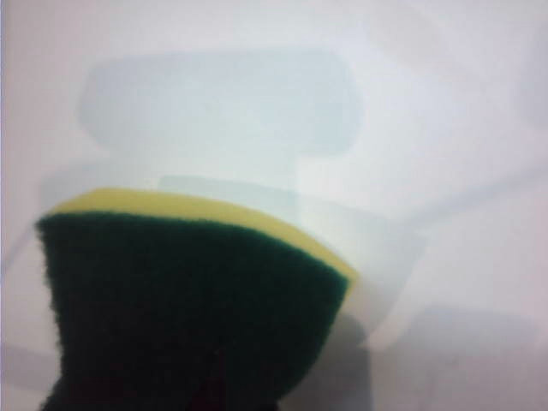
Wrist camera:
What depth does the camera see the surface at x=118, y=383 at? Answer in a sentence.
The surface at x=118, y=383 appears at a camera distance of 90 mm.
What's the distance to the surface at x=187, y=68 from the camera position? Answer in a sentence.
The surface at x=187, y=68 appears at a camera distance of 115 mm.
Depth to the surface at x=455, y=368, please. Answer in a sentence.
The camera sees the surface at x=455, y=368 at a depth of 93 mm.
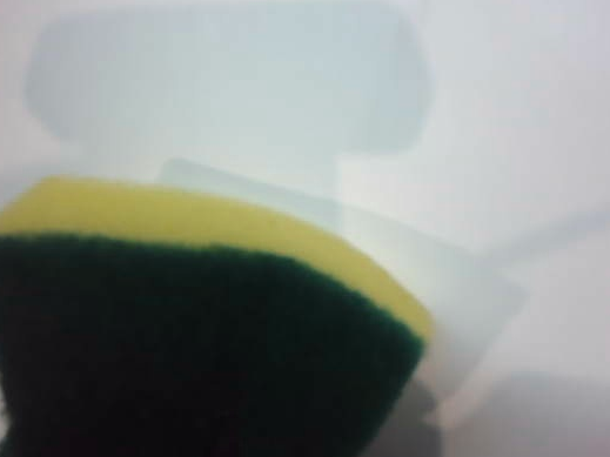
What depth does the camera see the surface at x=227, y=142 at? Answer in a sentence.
The surface at x=227, y=142 appears at a camera distance of 105 mm.
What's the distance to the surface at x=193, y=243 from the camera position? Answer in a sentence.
The surface at x=193, y=243 appears at a camera distance of 81 mm.
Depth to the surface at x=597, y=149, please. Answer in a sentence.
The camera sees the surface at x=597, y=149 at a depth of 85 mm.
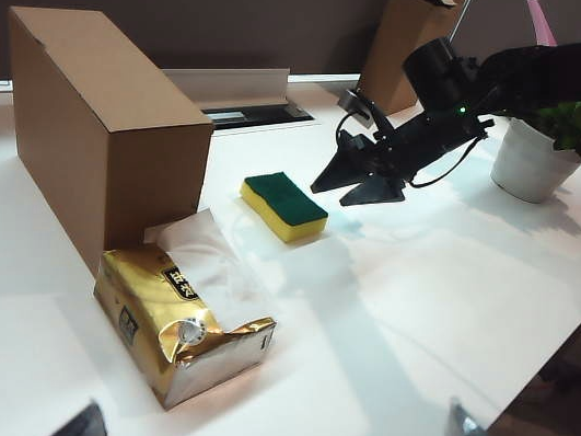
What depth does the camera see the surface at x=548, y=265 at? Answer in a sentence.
The surface at x=548, y=265 appears at a camera distance of 763 mm.
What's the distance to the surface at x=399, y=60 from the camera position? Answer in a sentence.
The surface at x=399, y=60 appears at a camera distance of 1016 mm.
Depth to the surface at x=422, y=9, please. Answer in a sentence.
The camera sees the surface at x=422, y=9 at a depth of 953 mm.
